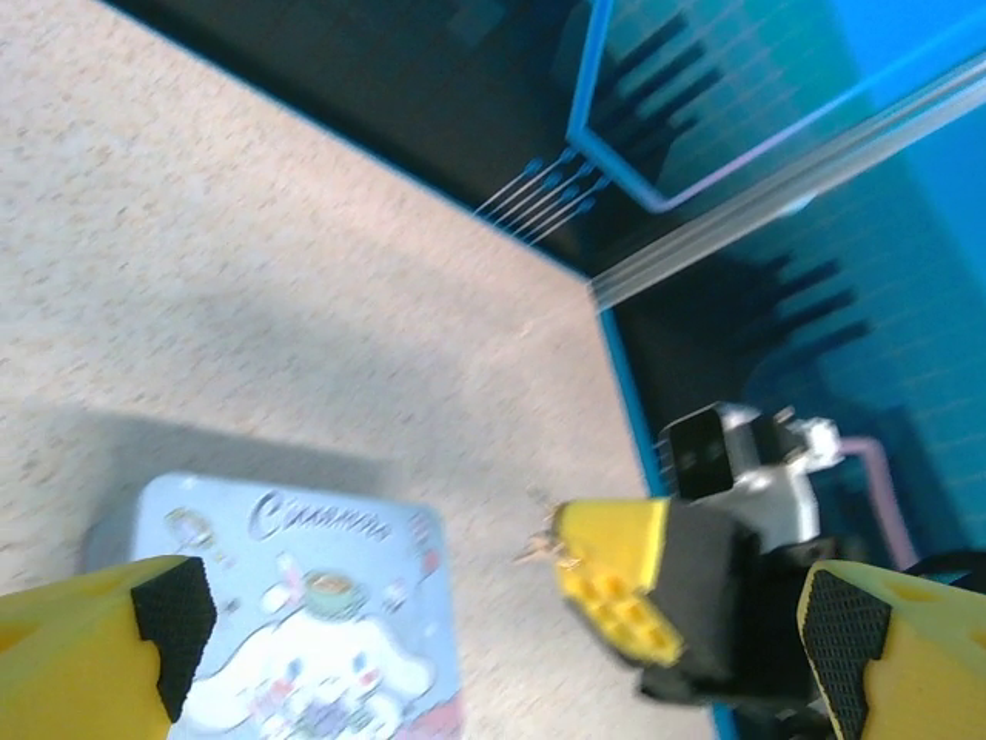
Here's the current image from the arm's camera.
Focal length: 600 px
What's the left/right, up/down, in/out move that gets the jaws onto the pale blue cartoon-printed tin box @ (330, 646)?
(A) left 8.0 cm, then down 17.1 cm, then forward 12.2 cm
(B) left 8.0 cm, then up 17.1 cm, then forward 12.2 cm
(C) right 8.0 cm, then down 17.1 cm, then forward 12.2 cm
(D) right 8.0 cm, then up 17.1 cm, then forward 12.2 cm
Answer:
A
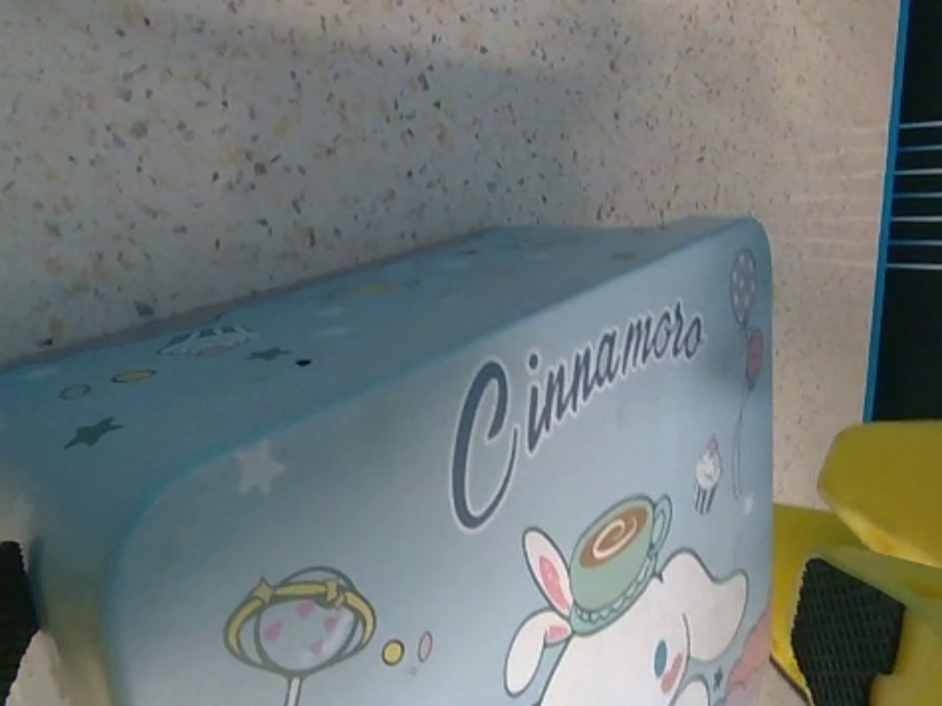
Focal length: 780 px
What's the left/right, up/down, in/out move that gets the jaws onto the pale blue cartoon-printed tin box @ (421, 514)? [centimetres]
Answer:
right 0.2 cm, then up 0.2 cm, then forward 1.0 cm
